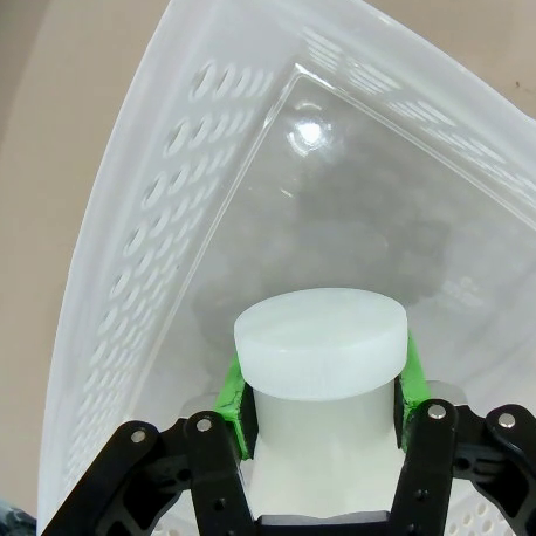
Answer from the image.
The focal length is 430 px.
**Question:** Give me the width of the white cap, please.
[a] 8.5 centimetres
[b] 5.1 centimetres
[c] 3.0 centimetres
[d] 14.2 centimetres
**Answer:** b

**Question:** What's the depth of the white cap in this frame?
[a] 11.3 centimetres
[b] 5.4 centimetres
[c] 2.6 centimetres
**Answer:** a

